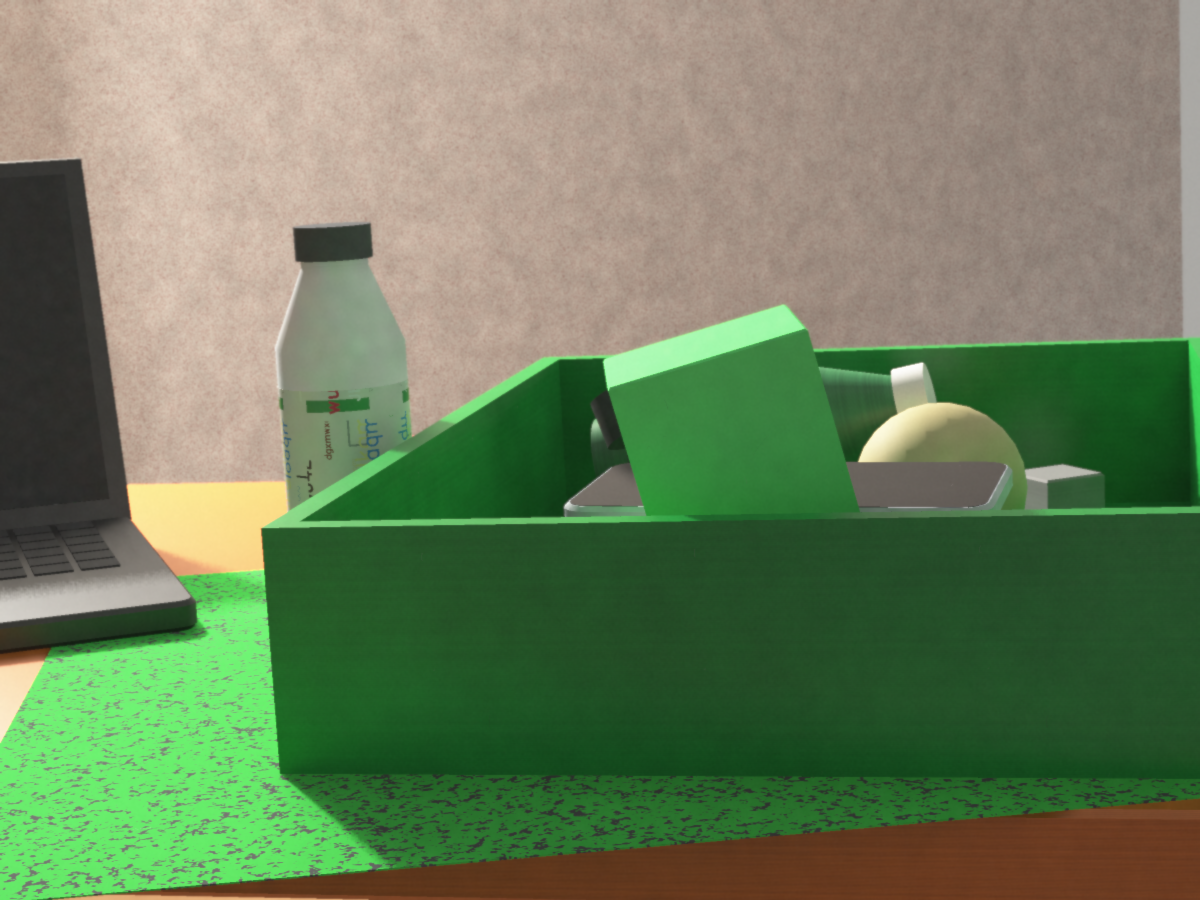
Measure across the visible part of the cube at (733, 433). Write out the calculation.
Physical size ~ 6.2 cm
Edges: (630, 463), (829, 406)
Size in pixels = sqrt((829 - 630)**2 + (463 - 406)**2) = 207 px
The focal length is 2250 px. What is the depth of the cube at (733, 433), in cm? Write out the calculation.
Depth = focal length * physical size / size in pixels = 2250 * 6.2 / 207 = 67.4 cm
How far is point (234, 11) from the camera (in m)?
4.187
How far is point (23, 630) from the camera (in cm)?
84.2
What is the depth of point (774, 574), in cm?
63.4
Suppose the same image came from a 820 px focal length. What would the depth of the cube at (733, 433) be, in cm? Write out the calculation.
Depth = focal length * physical size / size in pixels = 820 * 6.2 / 207 = 24.6 cm
